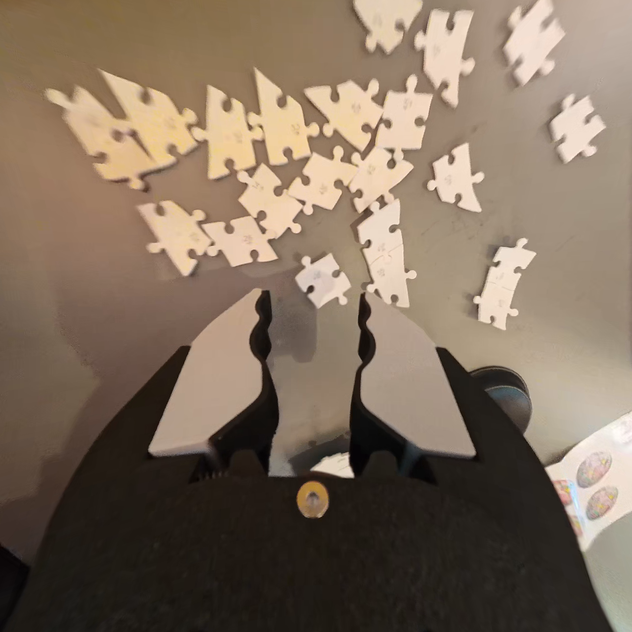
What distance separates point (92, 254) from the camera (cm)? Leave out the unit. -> 14.3
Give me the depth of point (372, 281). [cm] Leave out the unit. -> 17.5
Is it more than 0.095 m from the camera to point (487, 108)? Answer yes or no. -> Yes.
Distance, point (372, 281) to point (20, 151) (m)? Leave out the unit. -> 0.192
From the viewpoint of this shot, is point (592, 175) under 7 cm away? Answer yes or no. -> No.
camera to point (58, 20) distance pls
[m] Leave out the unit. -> 0.115
